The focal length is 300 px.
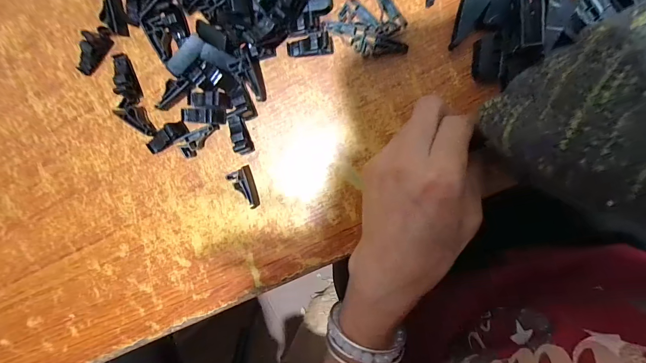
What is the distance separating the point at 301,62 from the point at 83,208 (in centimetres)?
19.6

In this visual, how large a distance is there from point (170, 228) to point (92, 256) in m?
0.07

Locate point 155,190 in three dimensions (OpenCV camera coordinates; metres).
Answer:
(-0.124, 0.007, 0.221)

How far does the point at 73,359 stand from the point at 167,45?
0.26 meters

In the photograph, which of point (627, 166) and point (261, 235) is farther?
point (261, 235)

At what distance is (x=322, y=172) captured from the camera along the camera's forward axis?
8.50 inches

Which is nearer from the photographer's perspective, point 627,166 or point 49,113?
point 627,166

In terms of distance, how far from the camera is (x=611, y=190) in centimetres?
11.5

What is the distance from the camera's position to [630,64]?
0.354 feet

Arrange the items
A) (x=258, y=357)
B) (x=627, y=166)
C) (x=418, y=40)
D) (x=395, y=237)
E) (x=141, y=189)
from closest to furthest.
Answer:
(x=627, y=166)
(x=395, y=237)
(x=418, y=40)
(x=141, y=189)
(x=258, y=357)

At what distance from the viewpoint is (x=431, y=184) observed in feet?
0.49

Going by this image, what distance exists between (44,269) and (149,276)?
0.274 feet

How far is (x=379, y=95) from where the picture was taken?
0.21m

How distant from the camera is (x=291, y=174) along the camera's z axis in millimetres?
218

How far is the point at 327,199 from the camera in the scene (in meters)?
0.22

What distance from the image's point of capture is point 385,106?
20.7 cm

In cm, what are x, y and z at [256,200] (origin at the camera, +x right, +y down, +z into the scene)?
(-4.8, 1.4, 21.5)

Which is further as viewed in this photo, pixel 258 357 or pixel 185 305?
pixel 258 357

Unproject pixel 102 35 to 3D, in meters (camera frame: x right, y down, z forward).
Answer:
(-0.149, -0.098, 0.201)

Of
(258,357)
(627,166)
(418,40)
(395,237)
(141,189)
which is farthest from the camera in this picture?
(258,357)

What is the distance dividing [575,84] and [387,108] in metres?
0.11

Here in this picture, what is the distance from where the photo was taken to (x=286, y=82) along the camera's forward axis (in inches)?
8.15

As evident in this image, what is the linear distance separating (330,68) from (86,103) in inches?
6.96
